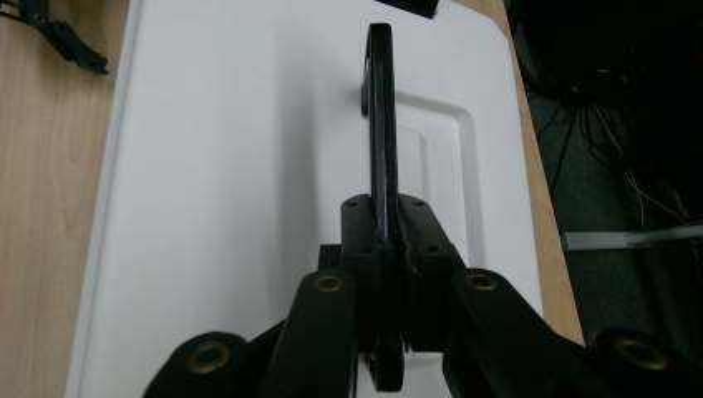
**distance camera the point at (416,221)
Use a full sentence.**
In this image, the depth of the point at (416,221) is roughly 0.09 m.

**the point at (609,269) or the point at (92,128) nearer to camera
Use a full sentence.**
Depth-wise, of the point at (609,269) and the point at (92,128), the nearer is the point at (92,128).

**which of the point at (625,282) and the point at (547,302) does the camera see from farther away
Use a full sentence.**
In terms of distance to the camera, between the point at (625,282) and the point at (547,302) the larger belongs to the point at (625,282).

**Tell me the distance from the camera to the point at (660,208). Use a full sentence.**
The point at (660,208) lies at roughly 1.56 m from the camera.

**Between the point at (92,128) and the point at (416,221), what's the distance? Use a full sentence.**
The distance of the point at (92,128) from the point at (416,221) is about 0.28 m.

